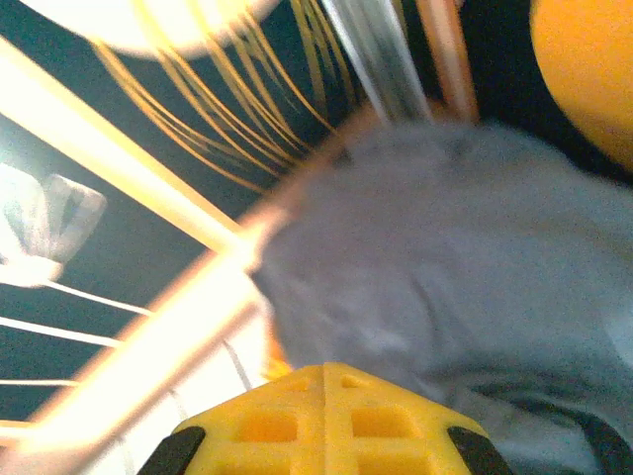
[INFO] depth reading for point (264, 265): 15.5 inches
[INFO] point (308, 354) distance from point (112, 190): 9.0 inches
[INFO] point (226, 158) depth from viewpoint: 15.5 inches
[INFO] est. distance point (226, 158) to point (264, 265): 4.5 inches
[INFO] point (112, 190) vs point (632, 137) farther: point (112, 190)
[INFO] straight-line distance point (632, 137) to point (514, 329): 5.7 inches
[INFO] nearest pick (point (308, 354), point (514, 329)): point (514, 329)
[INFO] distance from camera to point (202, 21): 12.2 inches
